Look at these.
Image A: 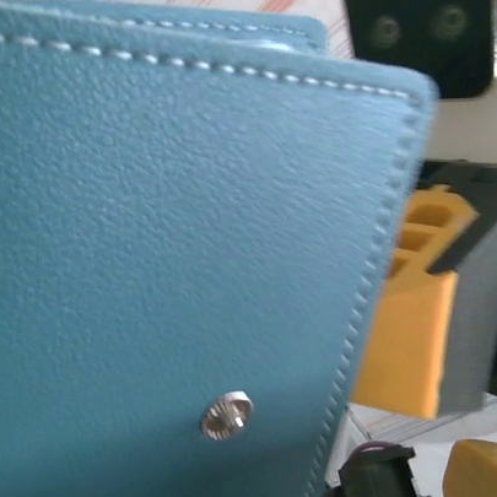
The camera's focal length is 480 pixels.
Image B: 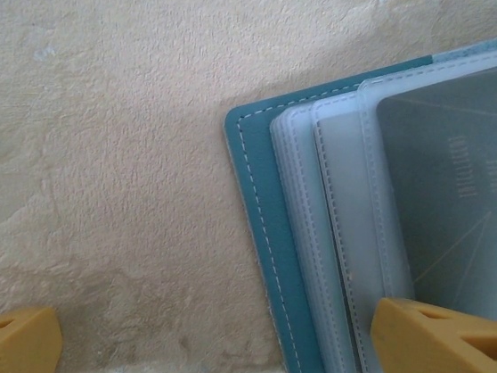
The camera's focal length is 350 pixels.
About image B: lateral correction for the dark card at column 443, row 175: 5.3 centimetres right
